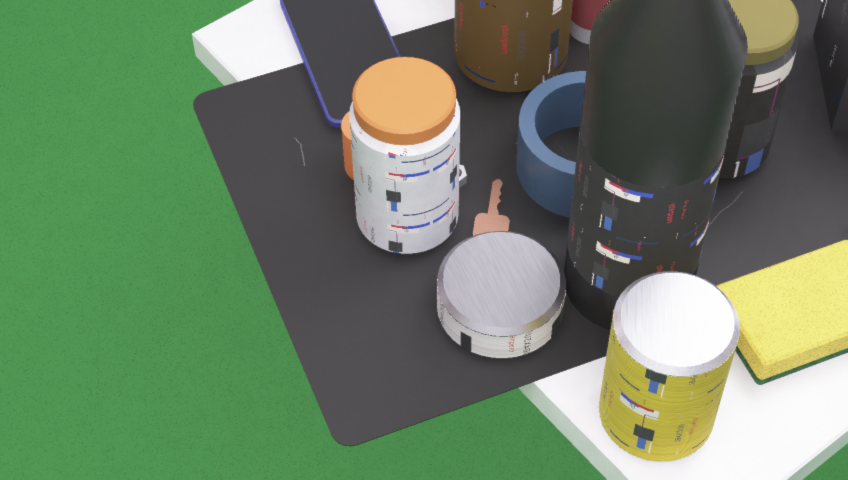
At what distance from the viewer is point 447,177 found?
3.296ft

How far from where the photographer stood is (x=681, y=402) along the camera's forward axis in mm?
897

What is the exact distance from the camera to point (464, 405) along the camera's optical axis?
3.230ft

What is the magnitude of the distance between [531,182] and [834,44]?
0.249 metres

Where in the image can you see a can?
(667, 365)

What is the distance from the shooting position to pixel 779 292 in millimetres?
1002

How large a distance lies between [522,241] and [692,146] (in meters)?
0.184

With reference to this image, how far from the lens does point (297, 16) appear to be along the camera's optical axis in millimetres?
1186

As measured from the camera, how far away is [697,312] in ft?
2.936

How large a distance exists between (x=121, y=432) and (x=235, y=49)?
663 millimetres

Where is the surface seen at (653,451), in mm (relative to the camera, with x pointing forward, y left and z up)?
(945, -142, -131)

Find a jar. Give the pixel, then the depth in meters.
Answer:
(405,154), 0.967 meters

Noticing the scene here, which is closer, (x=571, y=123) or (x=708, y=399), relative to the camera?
(x=708, y=399)

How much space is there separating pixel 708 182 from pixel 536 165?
172 millimetres

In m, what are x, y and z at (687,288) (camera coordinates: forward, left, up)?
(0.905, -0.156, -0.029)

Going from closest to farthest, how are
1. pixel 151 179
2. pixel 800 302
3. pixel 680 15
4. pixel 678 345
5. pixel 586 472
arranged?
pixel 680 15
pixel 678 345
pixel 800 302
pixel 586 472
pixel 151 179

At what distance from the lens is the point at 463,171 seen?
109.1cm

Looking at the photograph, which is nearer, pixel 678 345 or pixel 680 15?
pixel 680 15

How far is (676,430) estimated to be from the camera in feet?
3.030
